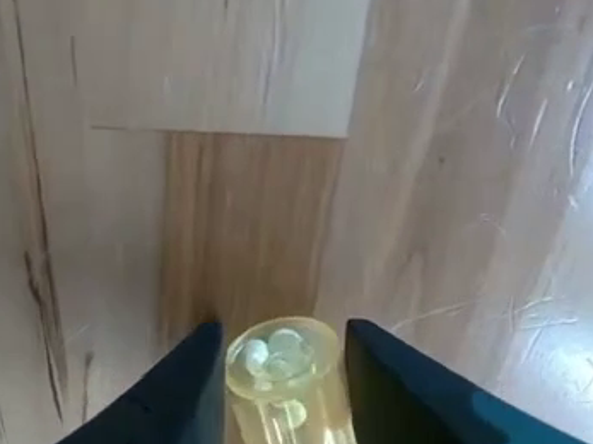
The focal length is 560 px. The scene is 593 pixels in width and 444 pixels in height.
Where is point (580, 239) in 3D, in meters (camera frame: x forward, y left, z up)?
(0.124, -0.060, -0.004)

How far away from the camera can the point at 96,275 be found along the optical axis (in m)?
0.095

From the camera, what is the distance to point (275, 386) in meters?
0.106

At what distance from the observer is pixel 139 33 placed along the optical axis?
81 mm

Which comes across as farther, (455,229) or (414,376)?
(455,229)

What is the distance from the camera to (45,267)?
0.302ft

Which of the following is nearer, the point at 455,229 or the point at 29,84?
the point at 29,84

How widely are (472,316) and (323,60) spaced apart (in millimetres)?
67

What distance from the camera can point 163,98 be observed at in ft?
0.283

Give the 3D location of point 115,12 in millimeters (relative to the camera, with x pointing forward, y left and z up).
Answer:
(79, 26, 30)

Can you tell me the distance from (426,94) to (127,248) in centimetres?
5.8

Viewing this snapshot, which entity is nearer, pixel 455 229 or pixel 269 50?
pixel 269 50

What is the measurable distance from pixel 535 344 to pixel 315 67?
86 millimetres

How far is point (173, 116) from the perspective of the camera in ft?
0.288

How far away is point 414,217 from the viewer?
0.109 meters

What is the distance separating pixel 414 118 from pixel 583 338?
0.249 feet

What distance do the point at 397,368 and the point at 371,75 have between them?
1.87 inches

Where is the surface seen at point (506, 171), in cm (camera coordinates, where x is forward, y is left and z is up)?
(11.1, -4.0, 0.9)

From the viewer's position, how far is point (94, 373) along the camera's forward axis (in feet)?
0.340

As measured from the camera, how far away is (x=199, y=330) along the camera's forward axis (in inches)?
3.83
